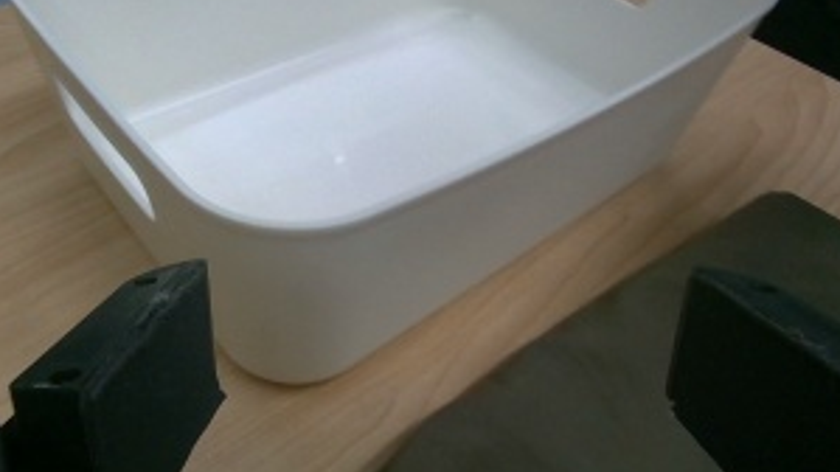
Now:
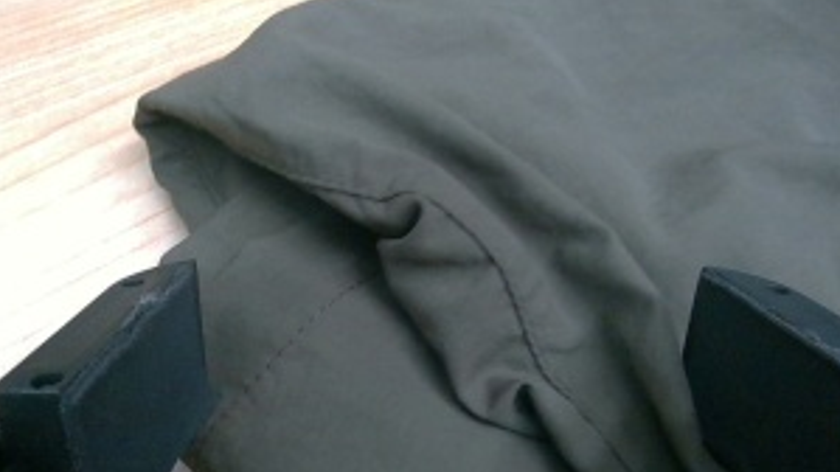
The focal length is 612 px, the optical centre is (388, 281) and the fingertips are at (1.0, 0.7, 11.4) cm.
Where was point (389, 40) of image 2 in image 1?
[452, 462]
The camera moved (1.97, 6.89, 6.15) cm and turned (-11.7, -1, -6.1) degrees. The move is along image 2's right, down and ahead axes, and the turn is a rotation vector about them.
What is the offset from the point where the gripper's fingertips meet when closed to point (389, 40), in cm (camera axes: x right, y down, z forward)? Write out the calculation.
Match in image 1: (452, 462)
Lens distortion: small
Without the rotation = (452, 462) rotated by (11.7, 1, 6.1) degrees = (448, 339)
Parallax in y = 339 − 40 = 299 px
Pixels from centre = 339 − 281 = 58 px
Depth = (focal length × move down − pixels from centre × move ahead) ÷ parallax = (612 × 6.89 − 58 × 6.15) ÷ 299 = (4216.68 − 356.7) ÷ 299 = 3859.98 ÷ 299 = 12.9 cm
Right of the camera = (x − centre x) × depth ÷ focal length = (389 − 388) × 12.9 ÷ 612 = 0.0 cm
Down from the camera = (y − centre y) × depth ÷ focal length = (40 − 281) × 12.9 ÷ 612 = -5.1 cm
Offset = (right, down, depth) − fingertips = (0.0, -5.1, 12.9) − (1.0, 0.7, 11.4) = (-1.0, -5.8, 1.5) cm
If I closed now, would that point be between the fingertips? no
